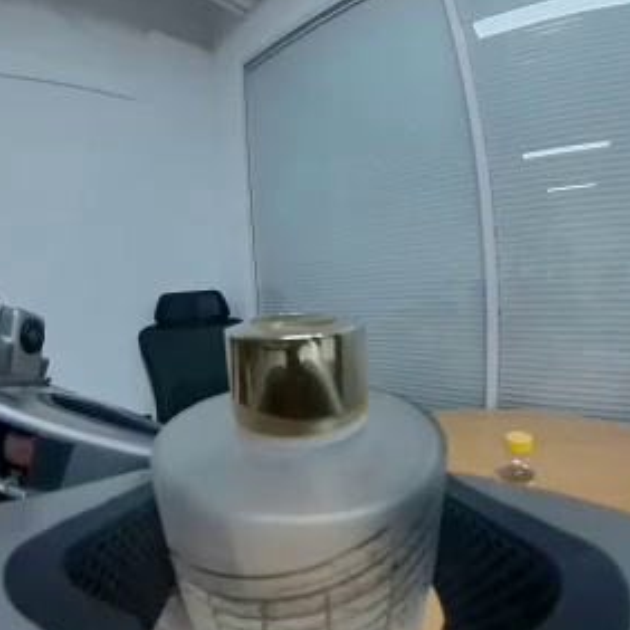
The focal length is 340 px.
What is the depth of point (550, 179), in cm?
81.9
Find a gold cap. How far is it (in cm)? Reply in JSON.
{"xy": [293, 369], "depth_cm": 6.3}
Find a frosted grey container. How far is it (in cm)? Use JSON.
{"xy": [300, 485], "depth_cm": 5.6}
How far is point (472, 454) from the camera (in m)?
0.698
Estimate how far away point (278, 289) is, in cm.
158.6
